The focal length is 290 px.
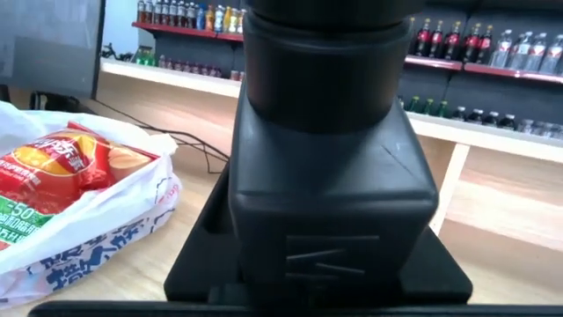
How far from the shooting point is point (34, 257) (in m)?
0.239

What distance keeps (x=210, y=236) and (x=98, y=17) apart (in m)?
0.671

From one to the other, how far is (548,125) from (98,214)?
1875 mm

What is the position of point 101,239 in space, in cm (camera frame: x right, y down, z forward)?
(-18.4, 8.5, 29.4)

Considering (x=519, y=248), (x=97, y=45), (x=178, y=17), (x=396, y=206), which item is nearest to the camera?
(x=396, y=206)

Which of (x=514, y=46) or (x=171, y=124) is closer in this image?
(x=171, y=124)

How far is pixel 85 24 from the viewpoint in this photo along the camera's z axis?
0.572 m

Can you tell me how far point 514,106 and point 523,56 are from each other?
0.243 meters

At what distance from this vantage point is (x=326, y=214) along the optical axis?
5.1cm

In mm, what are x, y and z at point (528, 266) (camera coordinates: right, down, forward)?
(363, 160, 419)

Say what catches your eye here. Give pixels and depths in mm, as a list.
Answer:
- bottle [423,40]: 1593 mm

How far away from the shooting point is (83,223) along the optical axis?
26.2cm

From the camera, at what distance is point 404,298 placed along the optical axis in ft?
0.209

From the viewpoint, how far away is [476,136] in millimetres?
385

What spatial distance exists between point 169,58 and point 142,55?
0.184m

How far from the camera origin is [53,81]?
0.622 m

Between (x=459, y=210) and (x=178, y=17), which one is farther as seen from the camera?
(x=178, y=17)

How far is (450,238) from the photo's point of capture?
0.459m
